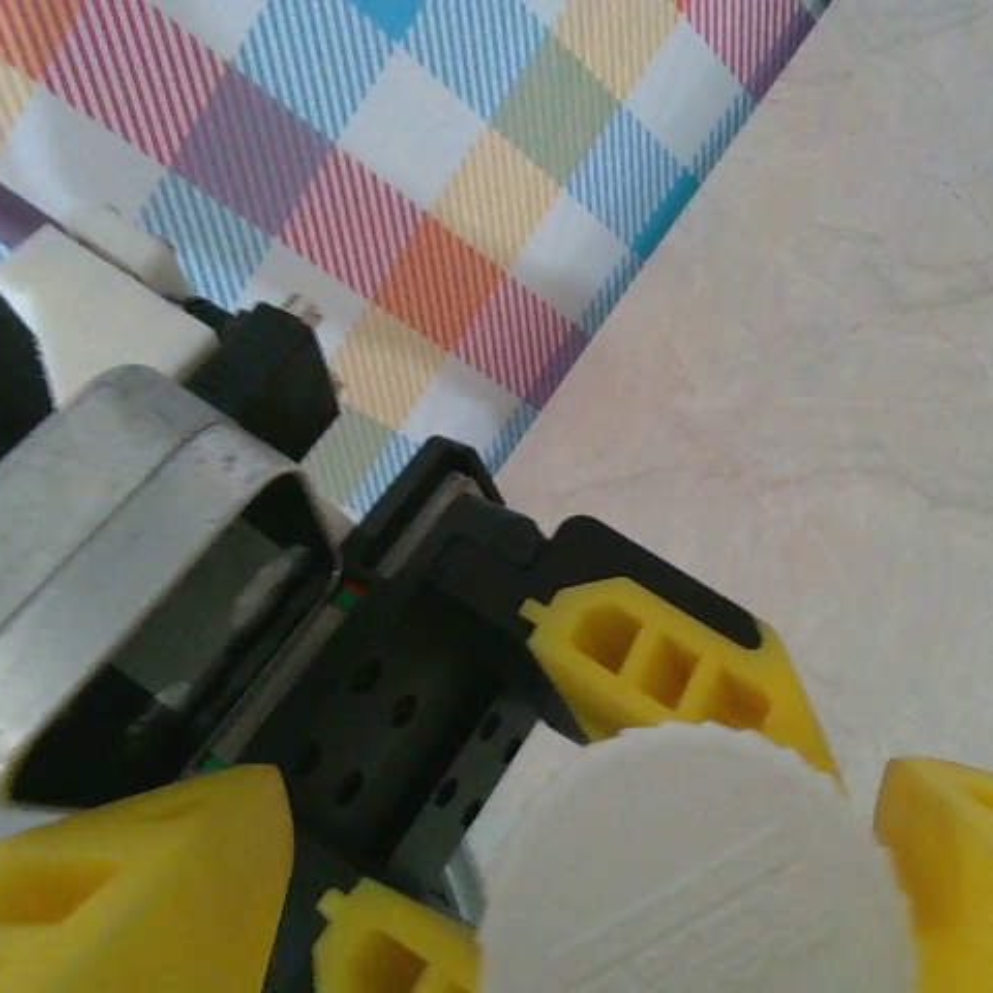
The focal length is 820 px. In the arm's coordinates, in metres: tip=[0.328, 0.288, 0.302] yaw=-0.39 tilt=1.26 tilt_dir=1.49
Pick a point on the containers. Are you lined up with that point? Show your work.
Containers: pixel (700, 880)
Where the gripper would land if lowered straight down: right of the picture
Gap right in the picture ≈ 0.017 m (as if seen from straight overhead; perspective puts the point's pixel left of the landing spot)
Gap up in the picture ≈ -0.012 m
Picture right, in the arm's axes = (cos(yaw), sin(yaw)) = (cos(-0.39), sin(-0.39)) = (0.925, -0.380)
Picture up, in the arm's axes = (-sin(yaw), cos(yaw)) = (0.380, 0.925)
Move = gap right × picture right + gap up × picture up = 0.017 × (0.925, -0.380) + (-0.012) × (0.380, 0.925) = (0.011, -0.018) m
Target = tip + move = (0.328, 0.288) + (0.011, -0.018) = (0.339, 0.270) m
Length of the move = √(0.011² + (-0.018)²) = 0.021 m
Lined up (within 0.02 m)? 0.021 ≥ 0.02, so no
